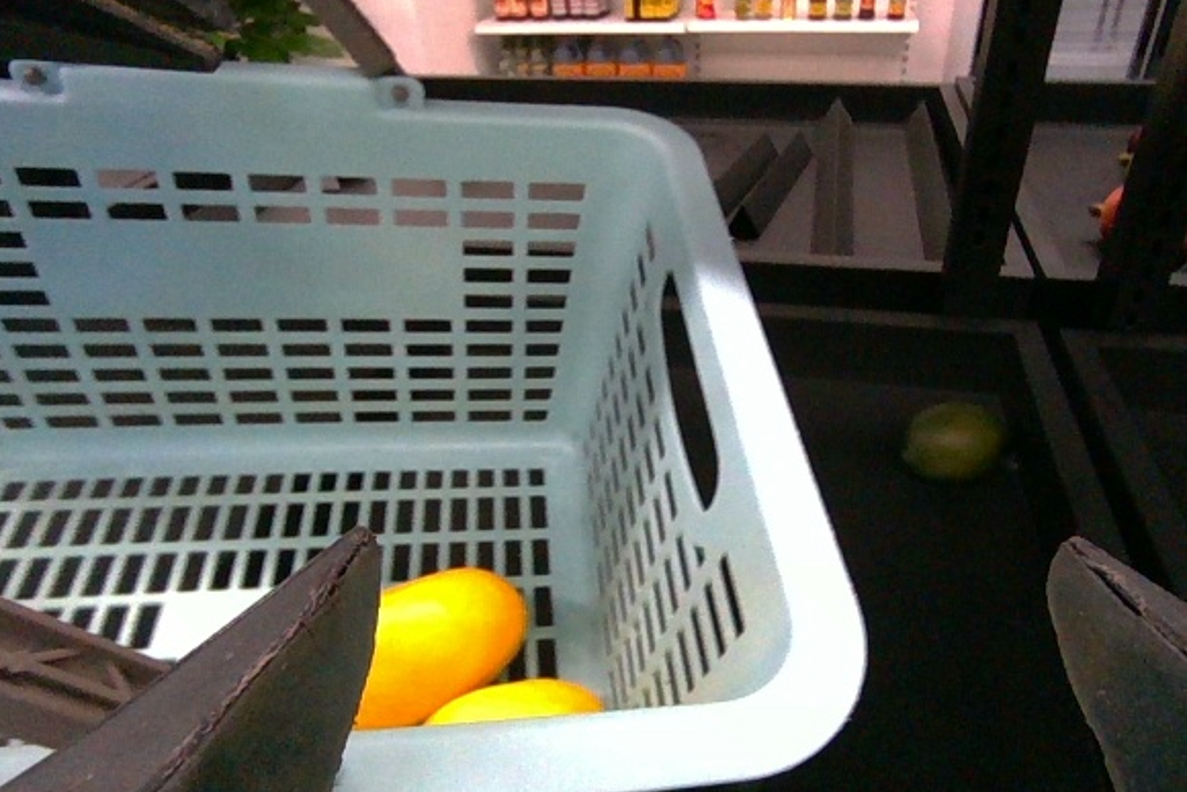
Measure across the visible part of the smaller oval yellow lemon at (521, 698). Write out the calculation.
Real size: about 5.6 cm
Edges: (445, 705), (594, 692)
Size in the image = sqrt((594 - 445)^2 + (705 - 692)^2) = 150 px
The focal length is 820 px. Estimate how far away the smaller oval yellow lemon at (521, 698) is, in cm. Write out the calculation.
Depth = focal length * real size / size in the image = 820 * 5.6 / 150 = 30.6 cm
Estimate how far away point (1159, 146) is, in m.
0.691
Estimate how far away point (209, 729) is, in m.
0.067
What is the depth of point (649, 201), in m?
0.343
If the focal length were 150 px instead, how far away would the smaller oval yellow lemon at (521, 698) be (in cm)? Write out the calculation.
Depth = focal length * real size / size in the image = 150 * 5.6 / 150 = 5.6 cm
